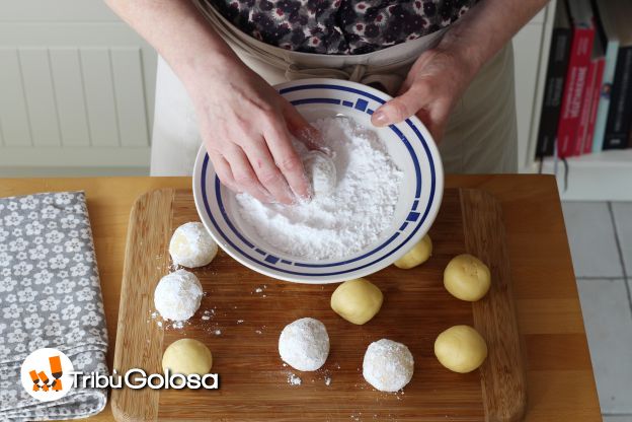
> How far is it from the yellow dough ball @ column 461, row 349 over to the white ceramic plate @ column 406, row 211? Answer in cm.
I'd say 13.7 centimeters.
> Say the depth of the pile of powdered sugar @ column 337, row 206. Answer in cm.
Around 112.9 centimeters.
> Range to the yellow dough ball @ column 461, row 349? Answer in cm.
The camera is 108.1 centimeters from the yellow dough ball @ column 461, row 349.
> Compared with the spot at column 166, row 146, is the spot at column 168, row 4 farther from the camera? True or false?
false
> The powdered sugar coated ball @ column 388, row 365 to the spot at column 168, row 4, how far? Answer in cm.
approx 39.3 centimeters
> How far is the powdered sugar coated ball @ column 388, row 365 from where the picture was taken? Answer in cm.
107.1 centimeters, roughly.
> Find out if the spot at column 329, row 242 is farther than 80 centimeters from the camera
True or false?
true
